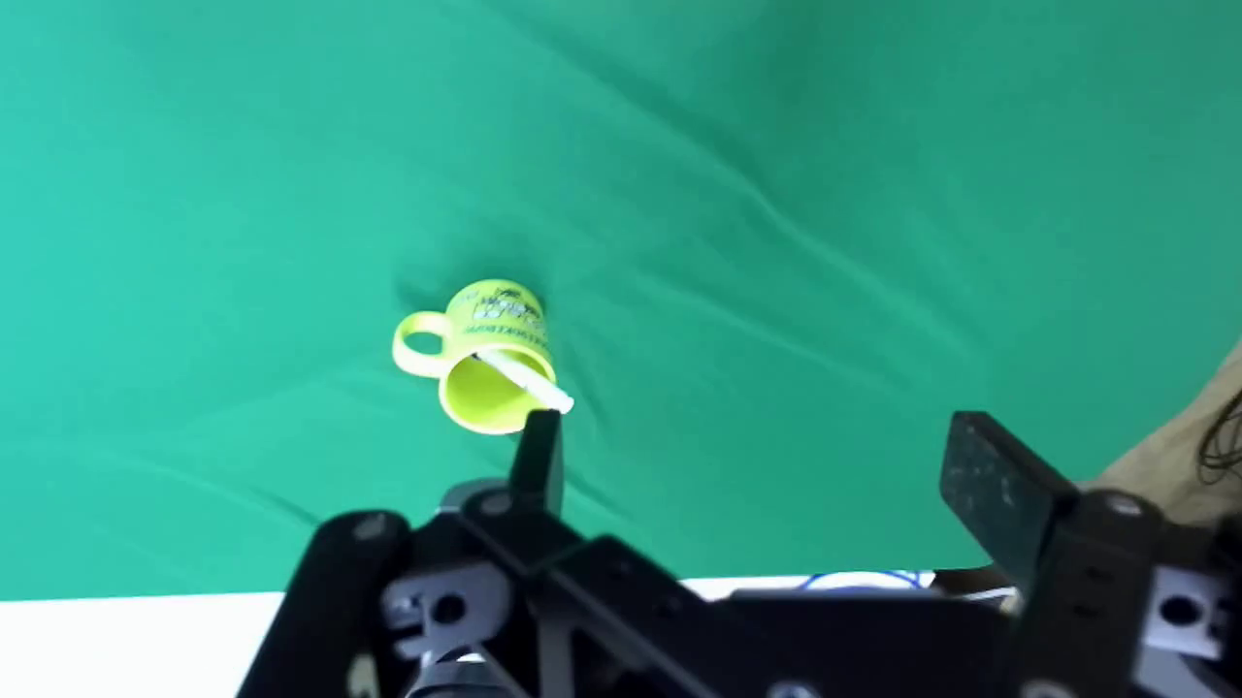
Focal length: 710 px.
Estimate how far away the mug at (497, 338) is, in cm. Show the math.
Real size ≈ 11.3 cm
Endpoints: (439, 397), (537, 299)
Apparent size = √((537 - 439)² + (397 - 299)²) = 139 px
Distance from the camera = focal length · real size / apparent size = 710 · 11.3 / 139 = 57.7 cm
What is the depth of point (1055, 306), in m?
0.718
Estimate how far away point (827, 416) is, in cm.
74.7
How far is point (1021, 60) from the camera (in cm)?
56.0
